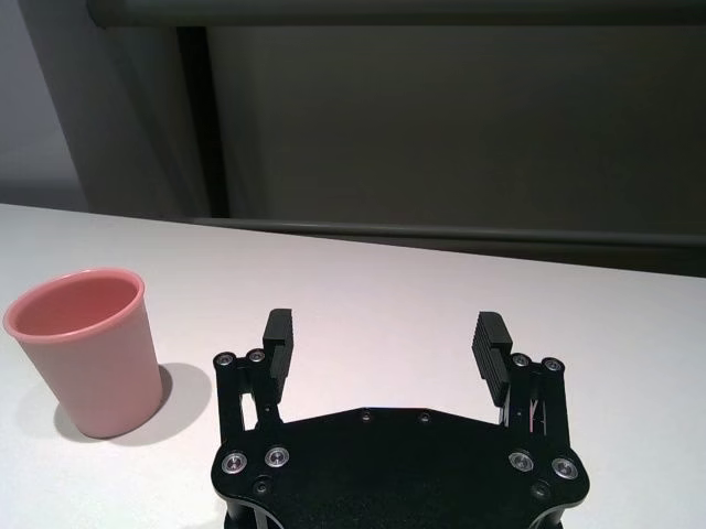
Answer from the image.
1. How far does the camera sit from the spot at (384, 385), in cm? Round it.
29 centimetres
2. From the camera's point of view, is the spot at (612, 369) or the spot at (239, 450) farther away?
the spot at (612, 369)
3. Is the distance from the camera to the spot at (621, 356) smaller than the distance from the camera to the spot at (204, 143)? Reply YES or NO.
YES
4. Need depth of the spot at (671, 345) from the camera. Use cm. Round it.
33 centimetres
5. How far does the spot at (470, 473) lie from the point of view of this shot, in cm? Round it.
10 centimetres
6. What is the direct line distance between the spot at (671, 345) and the spot at (239, 450), in cm? Round it.
35 centimetres
